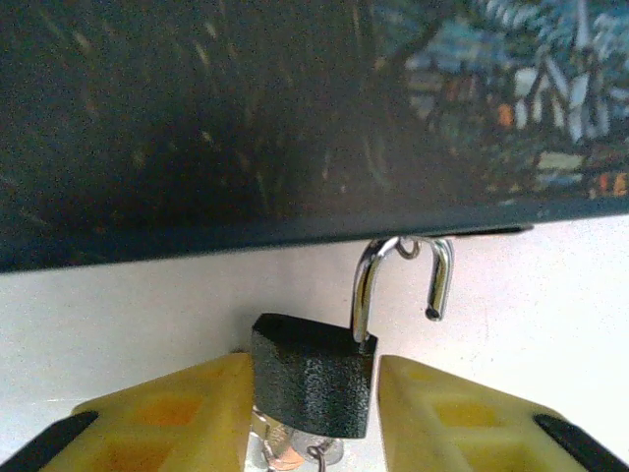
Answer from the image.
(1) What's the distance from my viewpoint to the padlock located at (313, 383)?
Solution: Roughly 9.1 cm.
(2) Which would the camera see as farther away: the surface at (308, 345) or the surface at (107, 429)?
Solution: The surface at (308, 345).
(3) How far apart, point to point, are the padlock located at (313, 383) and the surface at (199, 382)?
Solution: Roughly 2.8 cm.
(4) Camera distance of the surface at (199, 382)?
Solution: Roughly 7.6 cm.
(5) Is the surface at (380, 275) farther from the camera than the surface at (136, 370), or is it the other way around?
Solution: The surface at (380, 275).
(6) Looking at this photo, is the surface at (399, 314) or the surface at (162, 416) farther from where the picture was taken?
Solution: The surface at (399, 314).
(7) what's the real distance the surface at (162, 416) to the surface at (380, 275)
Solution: Roughly 7.9 cm.
